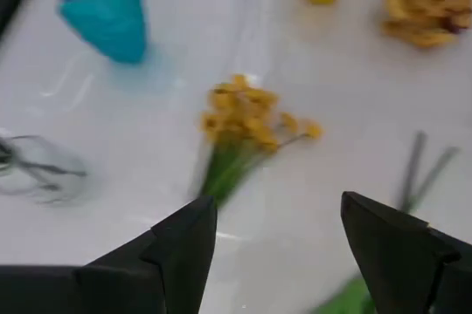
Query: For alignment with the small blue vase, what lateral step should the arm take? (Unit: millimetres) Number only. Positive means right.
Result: -165
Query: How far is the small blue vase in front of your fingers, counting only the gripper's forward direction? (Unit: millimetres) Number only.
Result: 232
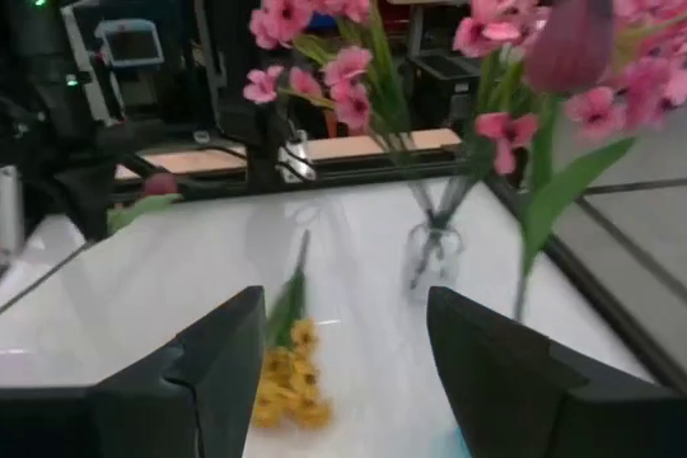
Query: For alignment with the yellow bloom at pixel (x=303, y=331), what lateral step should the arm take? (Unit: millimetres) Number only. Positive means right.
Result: -18
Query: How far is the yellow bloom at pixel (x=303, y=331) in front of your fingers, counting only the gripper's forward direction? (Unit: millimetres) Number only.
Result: 242
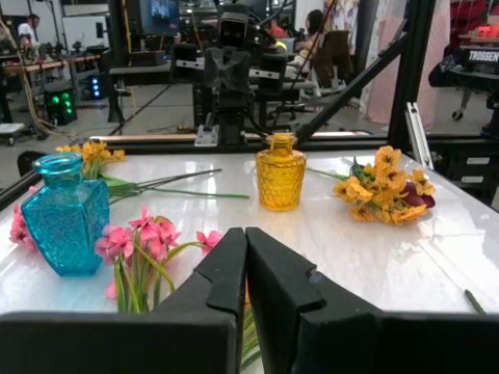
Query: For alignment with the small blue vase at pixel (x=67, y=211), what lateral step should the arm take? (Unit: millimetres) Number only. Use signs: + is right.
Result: -151
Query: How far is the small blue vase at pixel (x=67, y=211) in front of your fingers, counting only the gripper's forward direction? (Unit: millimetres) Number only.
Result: 198
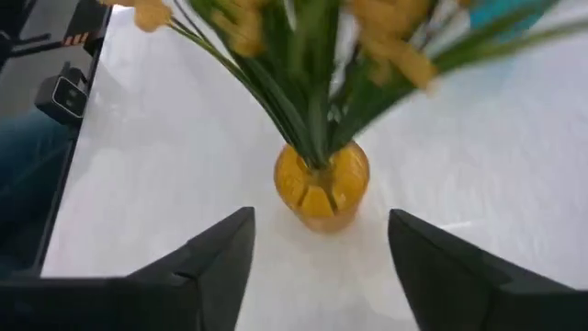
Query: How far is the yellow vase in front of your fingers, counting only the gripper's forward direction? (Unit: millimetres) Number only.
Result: 84
